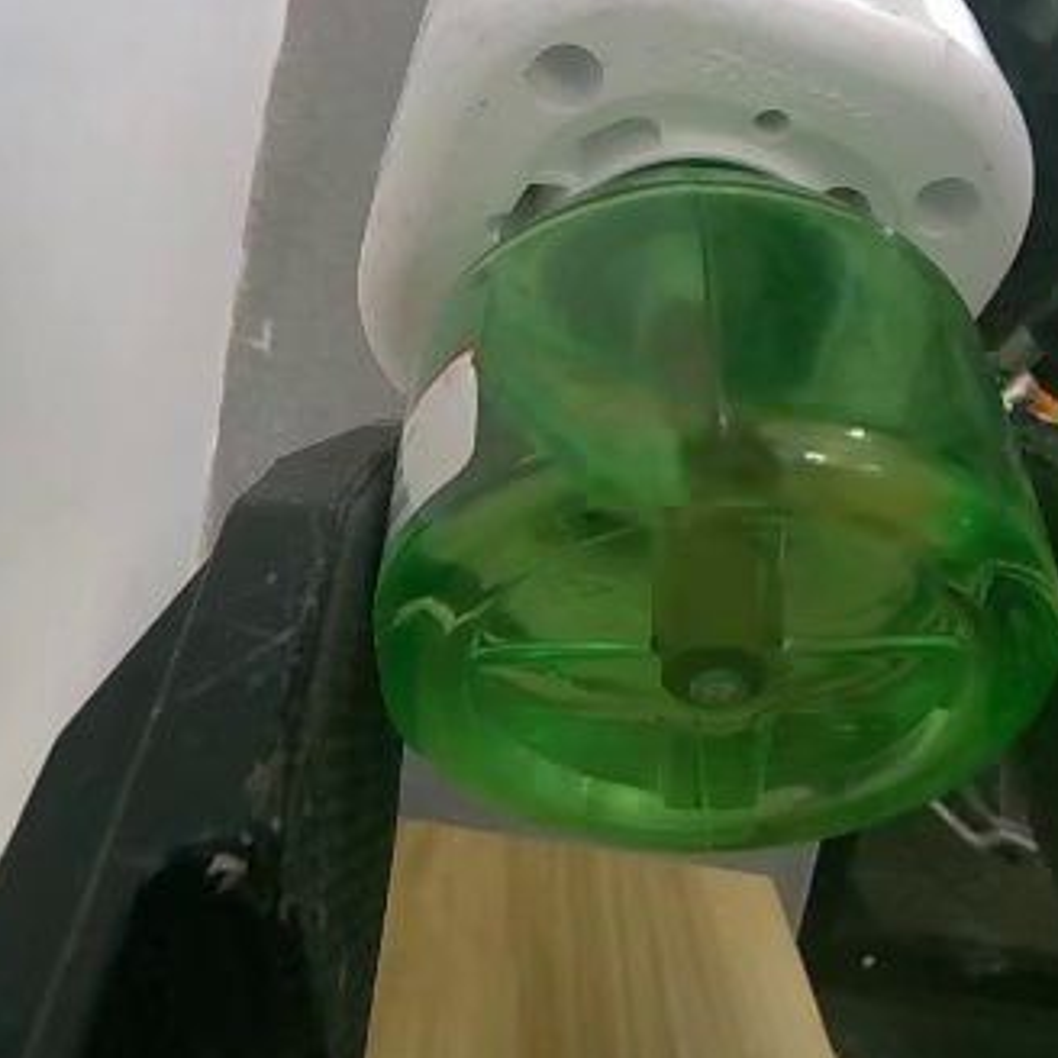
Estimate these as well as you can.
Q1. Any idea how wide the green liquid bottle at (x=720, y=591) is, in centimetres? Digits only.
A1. 3.8

